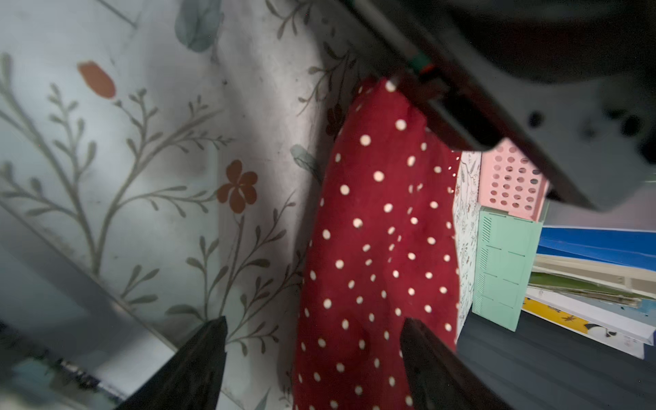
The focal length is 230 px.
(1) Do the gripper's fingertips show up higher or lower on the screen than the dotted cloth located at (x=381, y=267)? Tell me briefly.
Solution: The gripper's fingertips are lower in the photo.
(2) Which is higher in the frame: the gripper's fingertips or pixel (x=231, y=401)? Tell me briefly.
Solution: In the frame, the gripper's fingertips appear higher than pixel (x=231, y=401).
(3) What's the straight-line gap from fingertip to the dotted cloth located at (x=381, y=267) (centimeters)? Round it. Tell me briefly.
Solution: About 4 centimeters from the dotted cloth located at (x=381, y=267).
